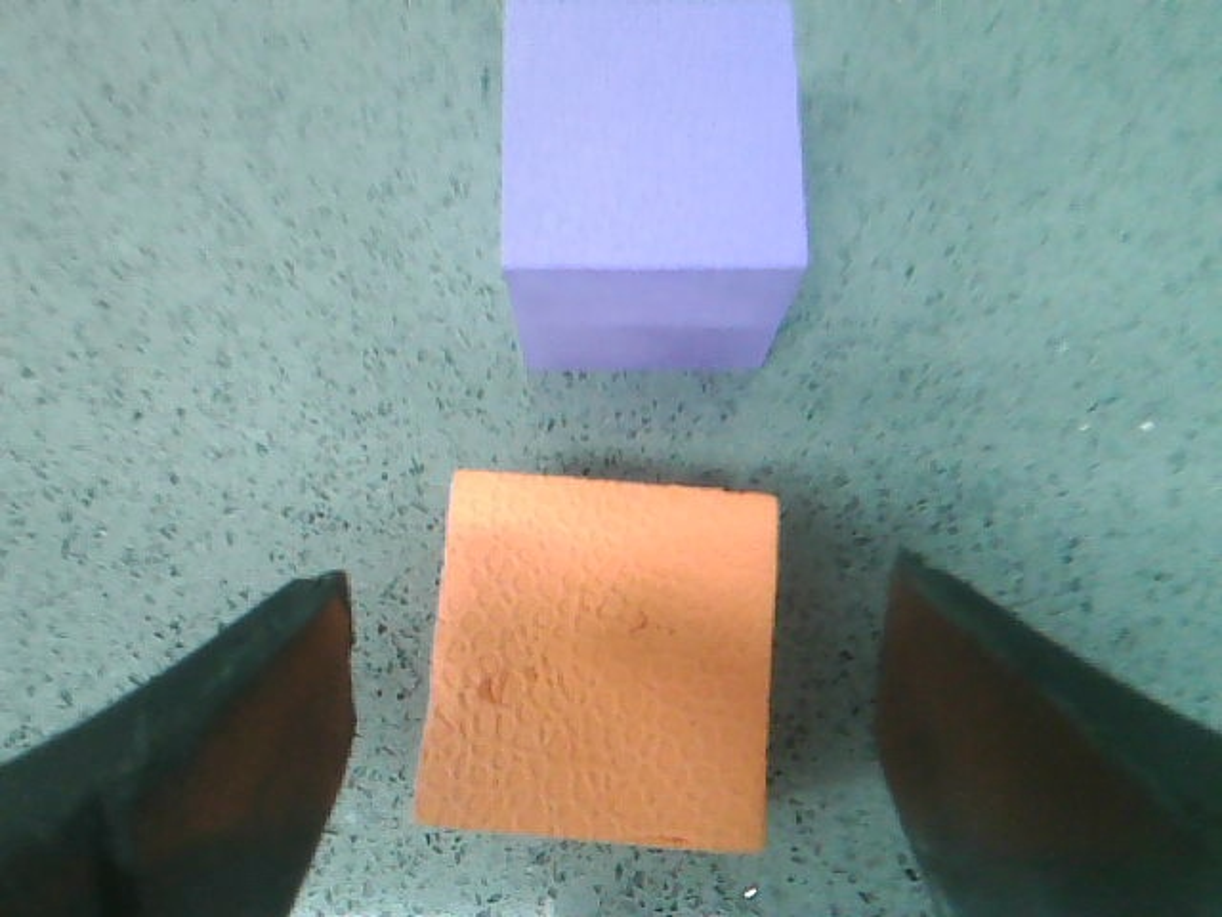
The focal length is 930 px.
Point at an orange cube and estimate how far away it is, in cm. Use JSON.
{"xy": [602, 658], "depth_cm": 16.0}
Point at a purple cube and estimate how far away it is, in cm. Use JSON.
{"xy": [650, 180], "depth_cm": 18.8}
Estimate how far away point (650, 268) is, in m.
0.182
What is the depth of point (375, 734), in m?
0.215
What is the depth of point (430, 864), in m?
0.208
